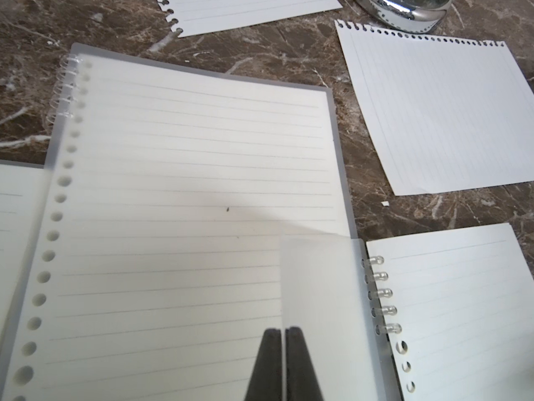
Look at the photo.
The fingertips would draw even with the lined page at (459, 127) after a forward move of 8 in.
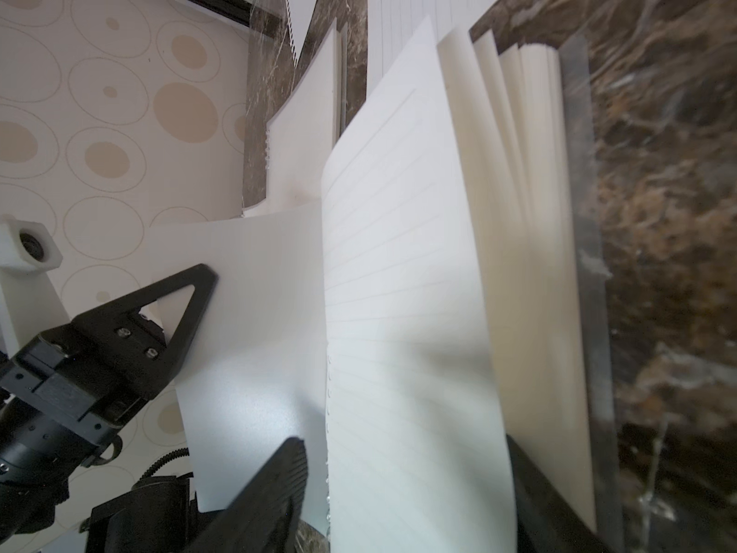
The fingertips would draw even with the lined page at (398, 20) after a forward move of 5 in.
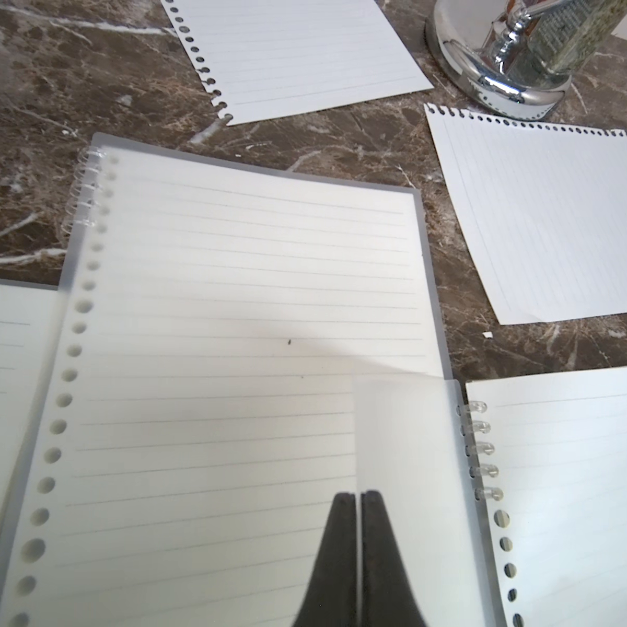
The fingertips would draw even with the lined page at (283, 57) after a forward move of 10 in.
